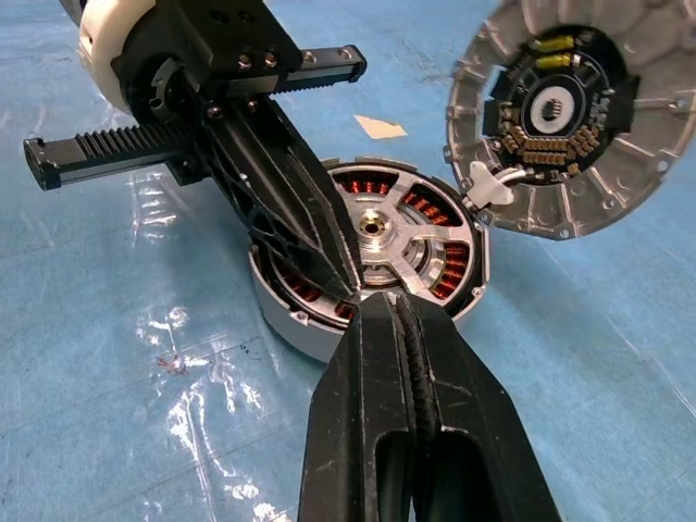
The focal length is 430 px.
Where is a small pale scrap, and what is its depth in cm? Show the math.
Location: (381, 127)
Edge pixels: (360, 125), (404, 136)
Span in the image = sqrt((404 - 360)**2 + (136 - 125)**2) = 45 px
Real span ~ 3.0 cm
Distance = focal length * real span / span in the image = 430 * 3.0 / 45 = 28.7 cm
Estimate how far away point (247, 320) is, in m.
0.181
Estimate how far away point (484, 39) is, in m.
0.156
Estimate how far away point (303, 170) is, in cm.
14.6
